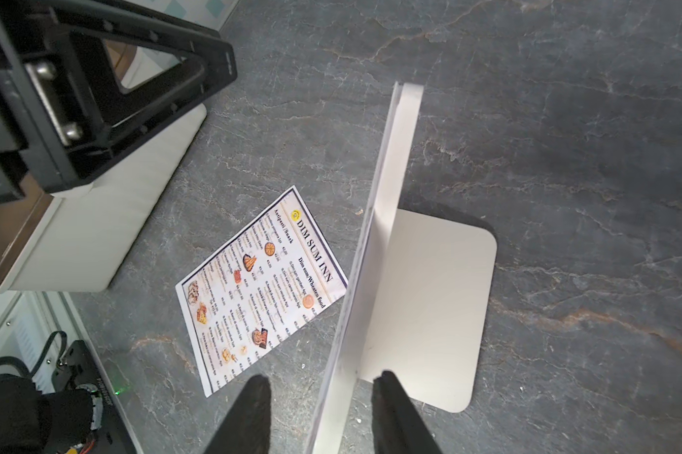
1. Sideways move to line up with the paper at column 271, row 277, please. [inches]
2.4 inches left
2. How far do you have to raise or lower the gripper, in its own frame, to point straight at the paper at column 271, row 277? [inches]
5.9 inches down
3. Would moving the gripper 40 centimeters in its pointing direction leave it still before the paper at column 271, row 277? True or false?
False
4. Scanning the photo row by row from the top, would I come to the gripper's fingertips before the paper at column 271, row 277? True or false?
False
